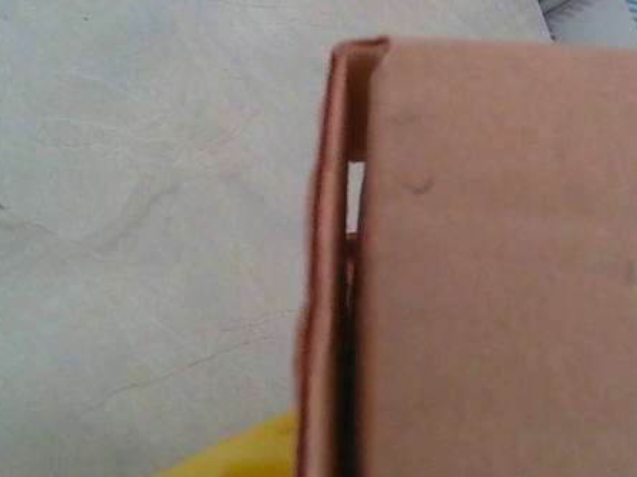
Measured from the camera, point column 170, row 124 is 21.8 cm away.
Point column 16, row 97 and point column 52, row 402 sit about 9.4 cm from each other.
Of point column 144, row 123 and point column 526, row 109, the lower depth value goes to point column 526, row 109.
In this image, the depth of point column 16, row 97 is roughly 18.0 cm.
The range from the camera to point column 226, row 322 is 20.9 cm.
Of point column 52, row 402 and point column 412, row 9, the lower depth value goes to point column 52, row 402.
